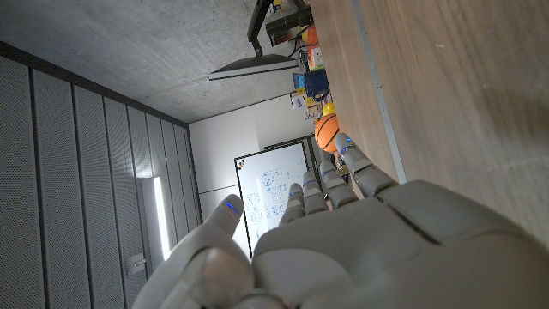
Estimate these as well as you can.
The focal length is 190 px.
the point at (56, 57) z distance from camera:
49.7 in
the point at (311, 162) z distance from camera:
73.2 in
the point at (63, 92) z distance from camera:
51.4 in
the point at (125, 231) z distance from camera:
58.2 in
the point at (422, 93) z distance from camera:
6.1 in
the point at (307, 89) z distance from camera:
26.9 in
